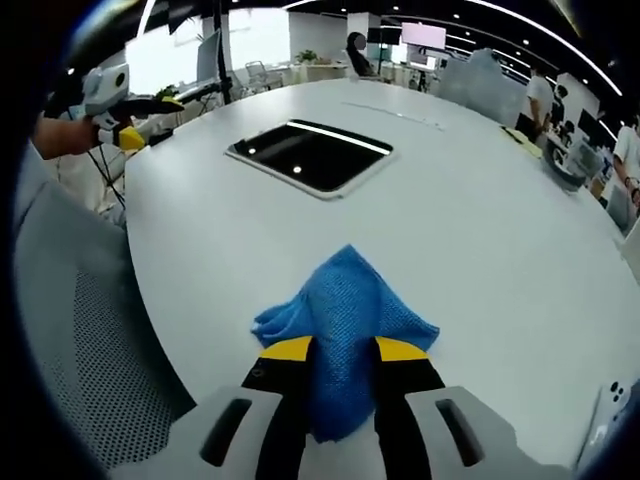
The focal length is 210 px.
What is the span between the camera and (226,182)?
0.243 meters

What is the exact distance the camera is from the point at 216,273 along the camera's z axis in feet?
0.519

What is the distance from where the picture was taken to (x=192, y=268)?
16.0cm

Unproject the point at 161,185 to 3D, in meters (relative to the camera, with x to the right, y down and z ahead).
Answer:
(-0.285, -0.097, 0.258)

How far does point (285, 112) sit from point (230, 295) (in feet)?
1.523

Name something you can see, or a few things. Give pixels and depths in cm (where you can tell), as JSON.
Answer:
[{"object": "phone", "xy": [605, 410]}, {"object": "blue cloth", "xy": [345, 300], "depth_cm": 11.8}, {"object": "mirror", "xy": [312, 154]}]

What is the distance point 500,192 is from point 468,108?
901 mm

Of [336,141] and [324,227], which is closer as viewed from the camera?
[324,227]

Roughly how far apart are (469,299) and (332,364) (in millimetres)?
123

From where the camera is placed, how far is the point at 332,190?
217 mm

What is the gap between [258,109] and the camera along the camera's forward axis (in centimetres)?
48.7

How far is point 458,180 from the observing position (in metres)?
0.248

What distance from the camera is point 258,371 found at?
0.234ft

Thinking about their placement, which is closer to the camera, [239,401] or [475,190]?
[239,401]

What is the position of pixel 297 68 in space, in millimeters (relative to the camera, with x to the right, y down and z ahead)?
(-668, -3425, 3033)

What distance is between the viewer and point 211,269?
0.527 ft

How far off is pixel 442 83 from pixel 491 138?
0.661m

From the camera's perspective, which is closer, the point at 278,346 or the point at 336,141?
the point at 278,346
